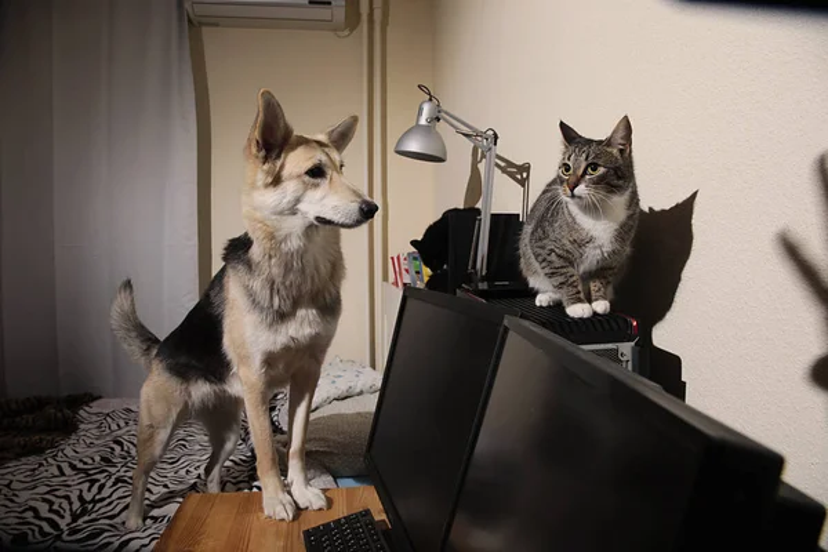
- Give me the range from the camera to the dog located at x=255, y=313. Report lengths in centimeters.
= 113.7
